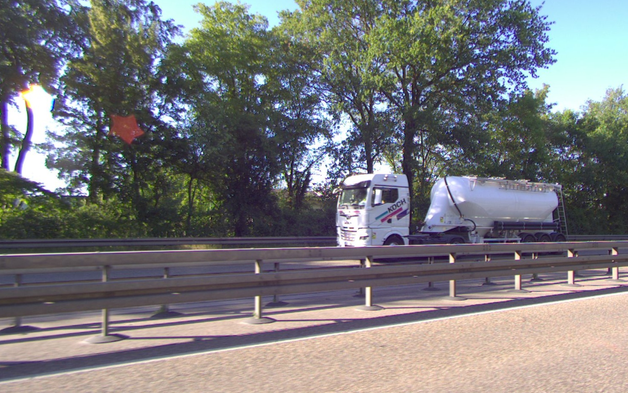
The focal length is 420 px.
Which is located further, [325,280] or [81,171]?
[81,171]

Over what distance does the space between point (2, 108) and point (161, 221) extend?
13.6 m

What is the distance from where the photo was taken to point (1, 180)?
19.2 m

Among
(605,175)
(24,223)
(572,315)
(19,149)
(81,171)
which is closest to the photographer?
(572,315)

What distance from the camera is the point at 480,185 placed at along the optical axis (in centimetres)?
1986

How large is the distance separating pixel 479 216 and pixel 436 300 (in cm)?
1378

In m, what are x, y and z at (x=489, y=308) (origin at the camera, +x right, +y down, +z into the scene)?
(2.88, 1.76, 6.66)

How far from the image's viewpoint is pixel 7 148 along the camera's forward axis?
25.4m

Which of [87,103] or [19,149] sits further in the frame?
[19,149]

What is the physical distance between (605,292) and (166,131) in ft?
76.3

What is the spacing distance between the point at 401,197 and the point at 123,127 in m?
13.4

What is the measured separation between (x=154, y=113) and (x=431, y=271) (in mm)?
19120

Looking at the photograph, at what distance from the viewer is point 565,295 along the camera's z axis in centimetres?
778

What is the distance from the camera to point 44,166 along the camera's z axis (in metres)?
20.3

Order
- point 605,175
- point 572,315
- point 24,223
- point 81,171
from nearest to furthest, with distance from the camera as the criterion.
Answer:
point 572,315 < point 24,223 < point 81,171 < point 605,175

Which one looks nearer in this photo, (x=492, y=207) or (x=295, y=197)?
(x=492, y=207)

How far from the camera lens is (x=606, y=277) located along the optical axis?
10.6 m

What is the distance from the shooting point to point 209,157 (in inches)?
830

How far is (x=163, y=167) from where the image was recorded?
2348 cm

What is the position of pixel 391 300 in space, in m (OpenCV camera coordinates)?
(1.45, 1.86, 7.72)

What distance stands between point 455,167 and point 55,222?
83.8ft

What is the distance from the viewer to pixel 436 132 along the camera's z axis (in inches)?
998

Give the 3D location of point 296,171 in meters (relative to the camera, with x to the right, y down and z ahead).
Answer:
(-1.22, -1.64, 29.39)
